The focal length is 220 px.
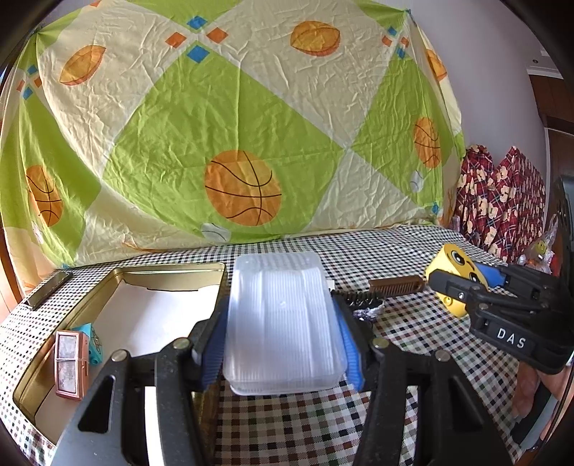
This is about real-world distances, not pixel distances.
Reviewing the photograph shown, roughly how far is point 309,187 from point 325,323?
39.2cm

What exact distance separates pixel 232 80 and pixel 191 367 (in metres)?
0.460

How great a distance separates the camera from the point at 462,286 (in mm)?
116

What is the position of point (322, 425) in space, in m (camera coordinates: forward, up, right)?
(0.125, -0.140, 0.032)

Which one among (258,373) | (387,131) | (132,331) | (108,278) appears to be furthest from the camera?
(387,131)

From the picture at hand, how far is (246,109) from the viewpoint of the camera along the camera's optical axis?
36.4 cm

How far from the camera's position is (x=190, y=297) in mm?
289

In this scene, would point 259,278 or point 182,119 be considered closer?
point 259,278

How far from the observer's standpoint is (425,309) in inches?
9.55

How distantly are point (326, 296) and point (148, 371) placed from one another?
9.1cm

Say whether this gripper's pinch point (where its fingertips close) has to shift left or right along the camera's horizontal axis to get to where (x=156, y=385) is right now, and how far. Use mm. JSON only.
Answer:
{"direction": "left", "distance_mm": 39}

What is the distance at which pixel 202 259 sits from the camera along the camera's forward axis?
0.418 m

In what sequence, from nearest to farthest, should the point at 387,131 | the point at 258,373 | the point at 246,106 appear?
the point at 258,373 → the point at 246,106 → the point at 387,131

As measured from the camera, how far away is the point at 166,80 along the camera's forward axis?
29.5cm

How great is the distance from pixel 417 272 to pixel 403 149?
1.142ft

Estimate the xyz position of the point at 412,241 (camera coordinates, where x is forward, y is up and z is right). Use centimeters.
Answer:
(45.9, 0.9, 31.7)

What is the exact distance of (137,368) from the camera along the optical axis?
6.3 cm

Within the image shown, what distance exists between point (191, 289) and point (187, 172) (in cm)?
22.3

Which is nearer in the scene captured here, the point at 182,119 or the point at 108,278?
the point at 108,278

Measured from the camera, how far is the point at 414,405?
0.123 meters

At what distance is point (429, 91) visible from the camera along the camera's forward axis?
0.442 meters

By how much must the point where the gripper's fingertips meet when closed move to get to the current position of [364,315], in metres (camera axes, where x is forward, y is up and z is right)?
(0.080, -0.039, 0.088)

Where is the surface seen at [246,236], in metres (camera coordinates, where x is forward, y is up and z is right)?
(0.471, 0.018, -0.073)

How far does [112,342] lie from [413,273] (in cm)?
46.6

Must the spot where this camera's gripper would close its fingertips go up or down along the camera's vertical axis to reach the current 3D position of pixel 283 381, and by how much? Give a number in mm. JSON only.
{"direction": "down", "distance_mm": 22}

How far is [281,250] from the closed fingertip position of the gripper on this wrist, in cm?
32.0
